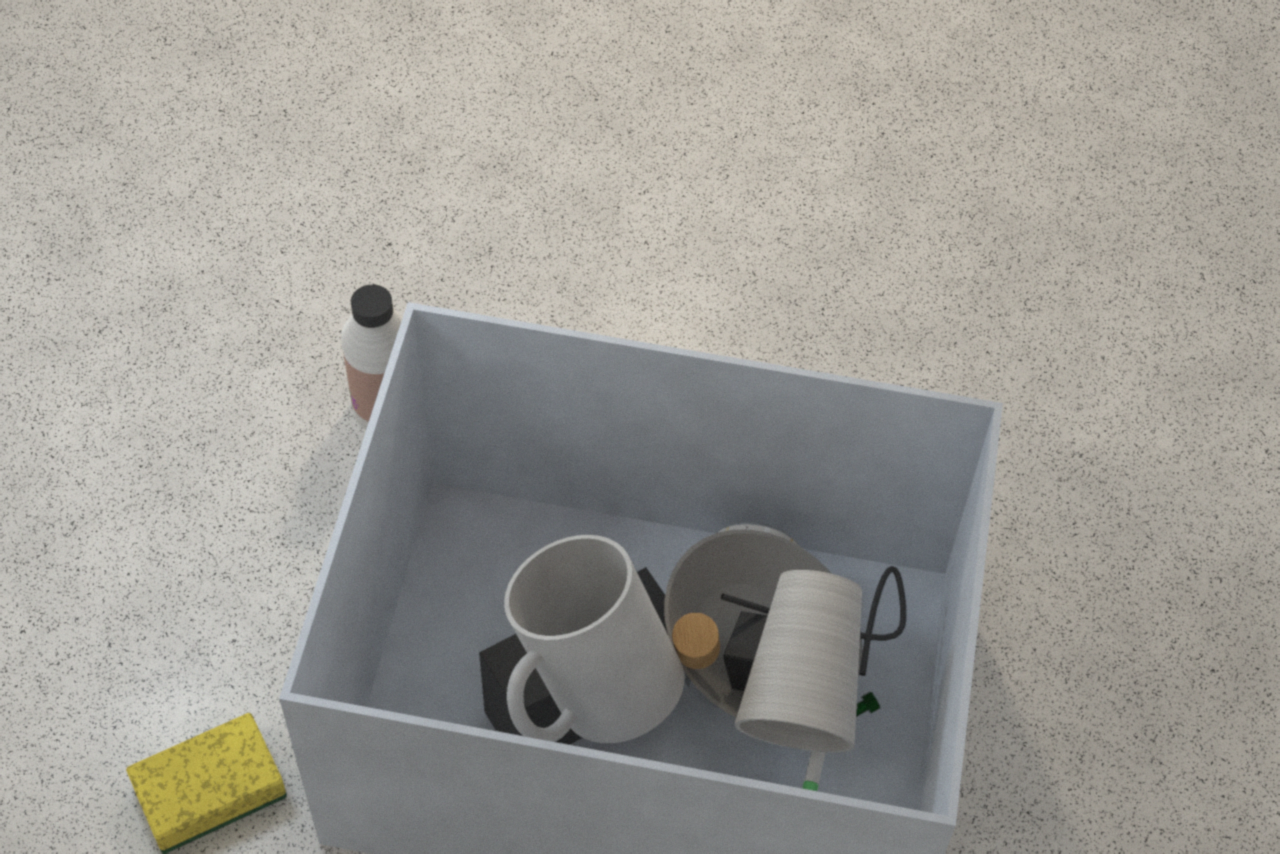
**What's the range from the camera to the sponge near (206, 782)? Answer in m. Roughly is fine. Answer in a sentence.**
The sponge near (206, 782) has a depth from the camera of 1.4 m.

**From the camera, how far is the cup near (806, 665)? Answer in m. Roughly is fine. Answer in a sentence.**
Looking through the camera, the cup near (806, 665) is about 1.3 m away.

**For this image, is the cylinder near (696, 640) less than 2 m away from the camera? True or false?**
true

